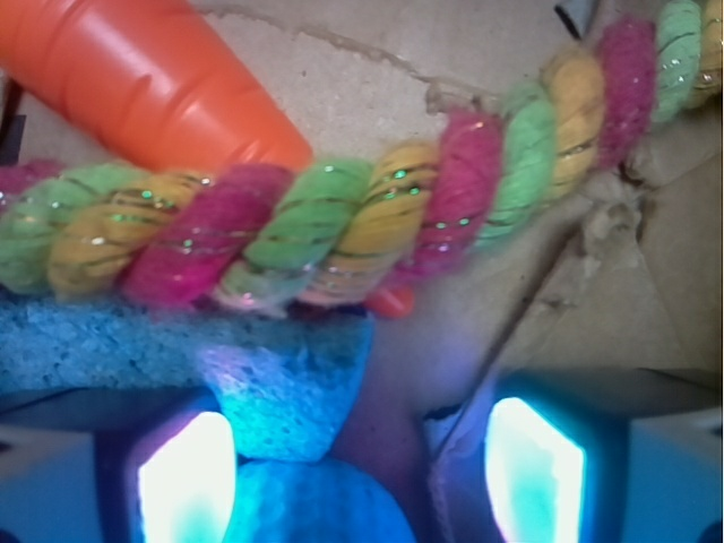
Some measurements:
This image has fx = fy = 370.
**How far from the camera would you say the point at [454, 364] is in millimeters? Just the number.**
67

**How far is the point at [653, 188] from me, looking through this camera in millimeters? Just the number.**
62

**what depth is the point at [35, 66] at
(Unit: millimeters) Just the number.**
46

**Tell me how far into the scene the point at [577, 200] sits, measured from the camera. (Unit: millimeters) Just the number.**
64

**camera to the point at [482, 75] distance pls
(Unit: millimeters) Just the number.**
64

